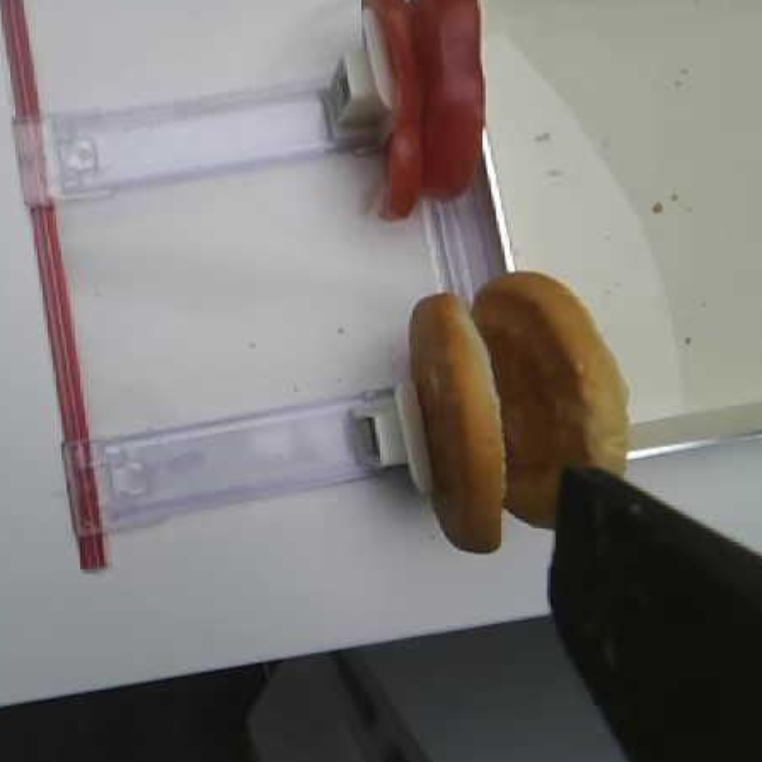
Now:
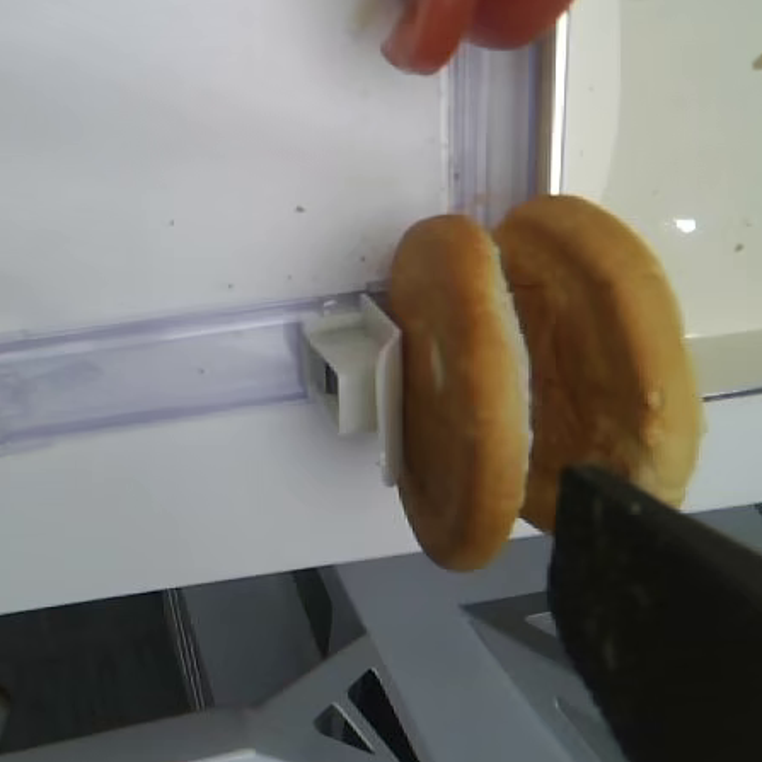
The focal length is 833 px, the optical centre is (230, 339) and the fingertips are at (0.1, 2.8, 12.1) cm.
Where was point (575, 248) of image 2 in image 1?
[514, 291]
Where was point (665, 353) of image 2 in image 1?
[581, 336]
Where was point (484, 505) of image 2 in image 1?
[474, 453]
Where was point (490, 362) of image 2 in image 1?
[459, 349]
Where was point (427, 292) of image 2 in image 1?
[425, 342]
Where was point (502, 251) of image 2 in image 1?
[477, 321]
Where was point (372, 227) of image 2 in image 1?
[395, 341]
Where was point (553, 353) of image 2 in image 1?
[520, 372]
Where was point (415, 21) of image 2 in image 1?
[389, 178]
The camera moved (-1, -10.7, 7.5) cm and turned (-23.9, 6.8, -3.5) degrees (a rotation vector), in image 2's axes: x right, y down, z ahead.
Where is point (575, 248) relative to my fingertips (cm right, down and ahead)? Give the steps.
Match in image 1: (514, 291)
Lens distortion: small
With the camera's turn undone = (514, 291) rotated by (23.9, -6.8, 3.5) degrees = (446, -63)
Parallax in y = -63 - 248 = -311 px
Pixels from centre = -63 - 339 = -402 px
Depth = (focal length × move down - pixels from centre × move ahead) / parallax = (833 × (-10.7) - (-402) × 7.5) / (-311) = (-8913.1 - (-3015)) / (-311) = -5898.1 / (-311) = 19.0 cm
Right of the camera = (x - centre x) × depth / focal length = (575 - 230) × 19.0 / 833 = 7.9 cm
Down from the camera = (y - centre y) × depth / focal length = (248 - 339) × 19.0 / 833 = -2.1 cm
Offset = (right, down, depth) - fingertips = (7.9, -2.1, 19.0) - (0.1, 2.8, 12.1) = (7.8, -4.9, 6.9) cm
Between the fingers? no
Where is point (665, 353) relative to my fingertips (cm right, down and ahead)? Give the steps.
Match in image 1: (581, 336)
Lens distortion: small
With the camera's turn undone = (581, 336) rotated by (23.9, -6.8, 3.5) degrees = (504, -5)
Parallax in y = -5 - 353 = -358 px
Pixels from centre = -5 - 339 = -344 px
Depth = (focal length × move down - pixels from centre × move ahead) / parallax = (833 × (-10.7) - (-344) × 7.5) / (-358) = (-8913.1 - (-2580)) / (-358) = -6333.1 / (-358) = 17.7 cm
Right of the camera = (x - centre x) × depth / focal length = (665 - 230) × 17.7 / 833 = 9.2 cm
Down from the camera = (y - centre y) × depth / focal length = (353 - 339) × 17.7 / 833 = 0.3 cm
Offset = (right, down, depth) - fingertips = (9.2, 0.3, 17.7) - (0.1, 2.8, 12.1) = (9.1, -2.5, 5.6) cm
Between the fingers? no
